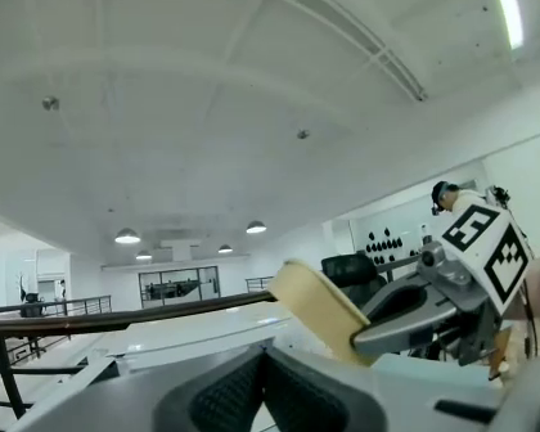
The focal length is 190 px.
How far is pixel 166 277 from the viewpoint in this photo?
5457 mm

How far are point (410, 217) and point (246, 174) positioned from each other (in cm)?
407.4

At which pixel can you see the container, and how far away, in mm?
[318, 306], 184 mm

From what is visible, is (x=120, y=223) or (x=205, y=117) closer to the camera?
(x=205, y=117)

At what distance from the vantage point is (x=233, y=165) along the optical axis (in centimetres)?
412.5

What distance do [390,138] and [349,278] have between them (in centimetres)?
325.2

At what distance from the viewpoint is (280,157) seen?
13.693ft

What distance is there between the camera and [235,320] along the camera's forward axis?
385 mm

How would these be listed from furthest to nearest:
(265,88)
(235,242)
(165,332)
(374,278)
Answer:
(235,242) → (265,88) → (374,278) → (165,332)

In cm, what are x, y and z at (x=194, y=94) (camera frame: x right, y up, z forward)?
(-100.3, 169.7, 242.5)

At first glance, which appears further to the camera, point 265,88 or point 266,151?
point 266,151

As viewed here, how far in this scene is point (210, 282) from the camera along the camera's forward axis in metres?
5.714

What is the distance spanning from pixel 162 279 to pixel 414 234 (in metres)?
7.195

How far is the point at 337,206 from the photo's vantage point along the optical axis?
4084 millimetres

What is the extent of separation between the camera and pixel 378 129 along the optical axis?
3.253 metres

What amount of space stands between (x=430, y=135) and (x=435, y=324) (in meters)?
3.696

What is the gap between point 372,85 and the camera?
101.57 inches

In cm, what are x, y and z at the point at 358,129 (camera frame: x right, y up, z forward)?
(170.1, 173.8, 357.3)
